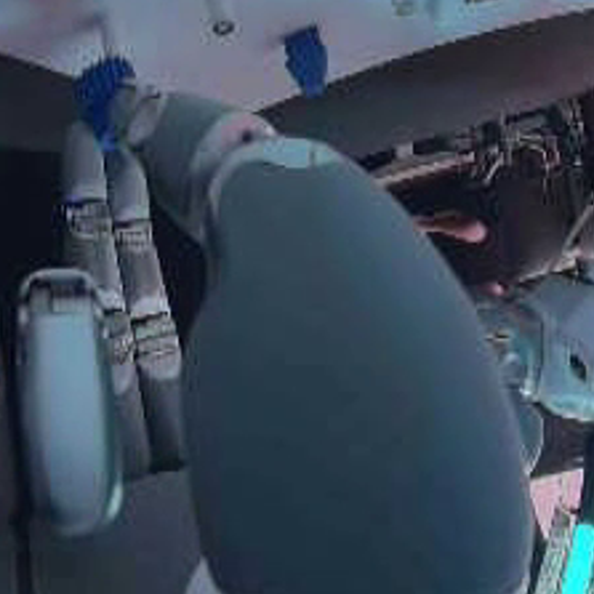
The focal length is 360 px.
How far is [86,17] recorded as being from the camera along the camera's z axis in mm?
96

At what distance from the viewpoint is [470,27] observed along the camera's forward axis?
190 mm

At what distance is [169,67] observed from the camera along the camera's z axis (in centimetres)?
15.4

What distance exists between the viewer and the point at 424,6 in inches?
6.22

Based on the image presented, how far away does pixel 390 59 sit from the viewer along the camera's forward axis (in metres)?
0.22

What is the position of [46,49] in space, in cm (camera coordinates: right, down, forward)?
(-9.3, -7.7, 10.1)

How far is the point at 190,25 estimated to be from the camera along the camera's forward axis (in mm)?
127

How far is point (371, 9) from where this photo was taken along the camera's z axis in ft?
0.51

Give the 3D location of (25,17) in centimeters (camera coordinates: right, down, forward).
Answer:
(-8.6, -7.5, 8.0)

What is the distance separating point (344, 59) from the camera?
206 millimetres

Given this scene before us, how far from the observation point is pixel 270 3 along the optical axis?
0.426 ft
